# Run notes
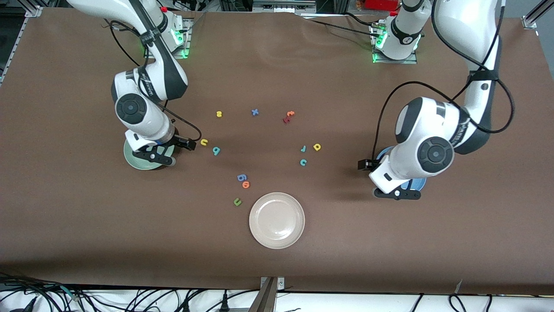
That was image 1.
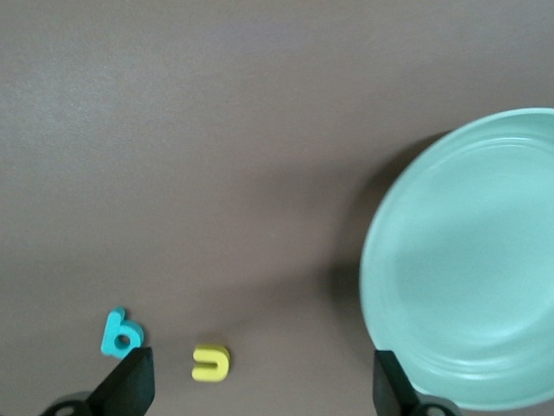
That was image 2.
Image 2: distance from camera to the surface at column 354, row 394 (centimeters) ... 27.4
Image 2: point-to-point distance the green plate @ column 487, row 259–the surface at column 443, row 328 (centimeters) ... 5.6
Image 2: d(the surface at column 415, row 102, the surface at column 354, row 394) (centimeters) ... 20.9
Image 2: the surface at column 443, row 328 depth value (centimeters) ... 25.9
